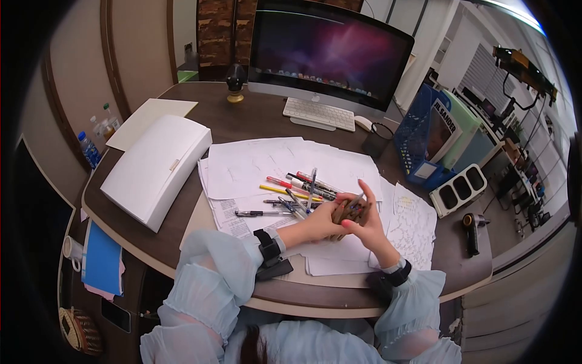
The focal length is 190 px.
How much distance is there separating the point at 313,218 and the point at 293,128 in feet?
1.232

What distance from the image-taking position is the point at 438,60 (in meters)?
2.666

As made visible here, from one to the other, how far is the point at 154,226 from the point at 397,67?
0.848 m

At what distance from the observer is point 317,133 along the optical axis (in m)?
0.633

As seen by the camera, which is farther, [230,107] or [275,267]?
[230,107]

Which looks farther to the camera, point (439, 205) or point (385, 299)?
point (439, 205)

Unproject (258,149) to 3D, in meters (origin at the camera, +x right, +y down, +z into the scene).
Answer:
(-0.117, -0.088, 0.532)

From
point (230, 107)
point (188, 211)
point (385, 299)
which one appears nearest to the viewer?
point (385, 299)

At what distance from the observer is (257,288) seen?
0.337 meters

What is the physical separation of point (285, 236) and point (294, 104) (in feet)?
1.761

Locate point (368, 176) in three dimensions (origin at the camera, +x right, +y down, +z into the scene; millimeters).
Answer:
(208, -8, 526)

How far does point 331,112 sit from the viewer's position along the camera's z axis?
2.302 ft

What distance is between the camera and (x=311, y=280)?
0.350 metres

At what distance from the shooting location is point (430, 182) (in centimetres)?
54.8

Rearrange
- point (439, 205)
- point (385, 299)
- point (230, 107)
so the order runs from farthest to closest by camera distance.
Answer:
point (230, 107), point (439, 205), point (385, 299)

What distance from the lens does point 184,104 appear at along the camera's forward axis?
57.9 cm

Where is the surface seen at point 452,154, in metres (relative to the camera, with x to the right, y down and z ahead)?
(0.513, -0.082, 0.459)

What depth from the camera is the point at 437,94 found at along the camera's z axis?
50.7cm

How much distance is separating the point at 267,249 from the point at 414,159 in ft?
1.826

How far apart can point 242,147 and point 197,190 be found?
0.188m

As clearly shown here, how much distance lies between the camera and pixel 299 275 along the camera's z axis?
35.3 cm

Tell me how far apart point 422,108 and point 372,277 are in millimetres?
573
